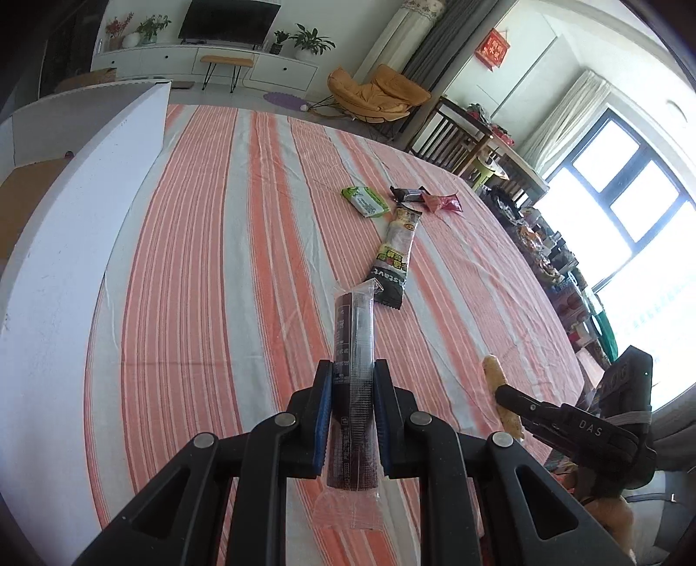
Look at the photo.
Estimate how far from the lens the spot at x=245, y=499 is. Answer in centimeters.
4.4 cm

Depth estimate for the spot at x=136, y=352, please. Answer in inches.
5.6 in

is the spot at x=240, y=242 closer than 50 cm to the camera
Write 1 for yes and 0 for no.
1

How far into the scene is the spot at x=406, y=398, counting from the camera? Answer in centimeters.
9.0 cm

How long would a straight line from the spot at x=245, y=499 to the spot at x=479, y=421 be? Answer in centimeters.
27.1 cm

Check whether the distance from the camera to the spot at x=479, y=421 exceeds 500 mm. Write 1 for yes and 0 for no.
0

